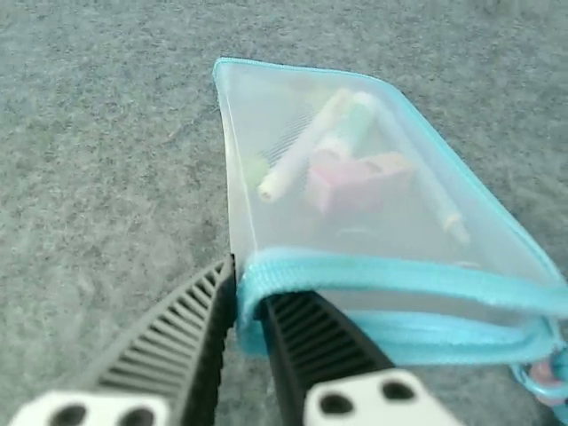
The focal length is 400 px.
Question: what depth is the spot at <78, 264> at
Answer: 20.6 cm

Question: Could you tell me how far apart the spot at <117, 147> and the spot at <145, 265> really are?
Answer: 8.8 cm

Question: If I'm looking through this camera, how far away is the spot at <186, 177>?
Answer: 24.3 cm

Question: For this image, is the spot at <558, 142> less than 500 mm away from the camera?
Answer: yes

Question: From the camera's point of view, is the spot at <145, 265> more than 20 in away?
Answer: no

